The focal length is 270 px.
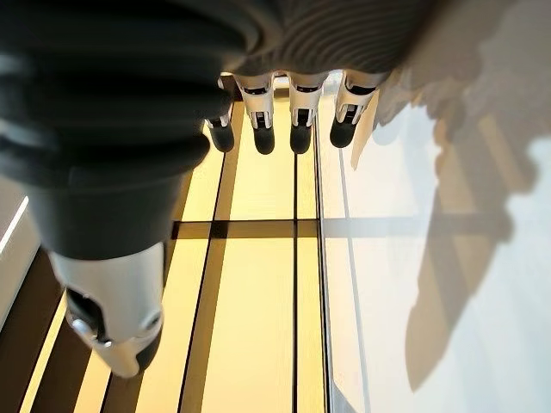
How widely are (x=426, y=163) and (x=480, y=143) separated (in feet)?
0.073

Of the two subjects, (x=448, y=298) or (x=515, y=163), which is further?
(x=448, y=298)

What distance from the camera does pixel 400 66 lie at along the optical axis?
0.290 feet

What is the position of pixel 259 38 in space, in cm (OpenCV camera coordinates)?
(-0.1, -4.3, 6.4)

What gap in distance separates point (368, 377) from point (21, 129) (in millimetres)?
162

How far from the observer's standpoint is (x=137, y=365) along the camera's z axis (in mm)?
84

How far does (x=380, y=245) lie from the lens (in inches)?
4.58

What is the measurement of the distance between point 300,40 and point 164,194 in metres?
0.055

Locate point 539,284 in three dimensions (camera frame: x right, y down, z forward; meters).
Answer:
(0.046, 0.011, 0.045)

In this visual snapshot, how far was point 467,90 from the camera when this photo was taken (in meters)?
0.063

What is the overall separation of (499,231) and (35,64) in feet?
0.291

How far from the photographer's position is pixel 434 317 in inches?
3.02

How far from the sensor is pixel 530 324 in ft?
0.151

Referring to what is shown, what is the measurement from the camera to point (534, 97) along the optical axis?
0.148ft

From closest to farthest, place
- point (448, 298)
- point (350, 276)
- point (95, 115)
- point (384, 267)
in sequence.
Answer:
point (95, 115), point (448, 298), point (384, 267), point (350, 276)

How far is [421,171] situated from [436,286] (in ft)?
0.111

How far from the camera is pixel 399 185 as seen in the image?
0.100m

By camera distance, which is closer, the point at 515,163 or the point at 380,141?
the point at 515,163

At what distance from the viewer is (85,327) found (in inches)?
2.83

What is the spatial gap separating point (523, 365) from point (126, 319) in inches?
3.42

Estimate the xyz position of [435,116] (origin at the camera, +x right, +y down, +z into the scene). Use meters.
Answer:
(0.048, -0.029, 0.075)

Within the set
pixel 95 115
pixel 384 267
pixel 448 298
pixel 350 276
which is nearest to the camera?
pixel 95 115

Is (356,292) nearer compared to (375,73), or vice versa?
(375,73)
